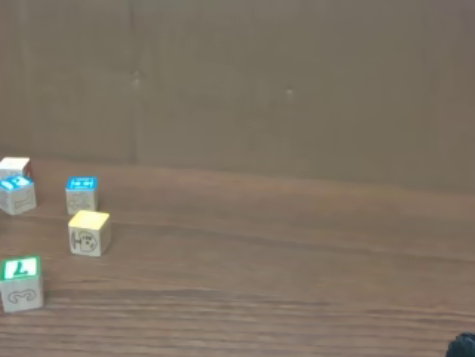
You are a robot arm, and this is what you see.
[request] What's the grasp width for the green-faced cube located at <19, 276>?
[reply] approx. 0.031 m
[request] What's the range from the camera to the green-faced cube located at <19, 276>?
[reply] approx. 0.368 m
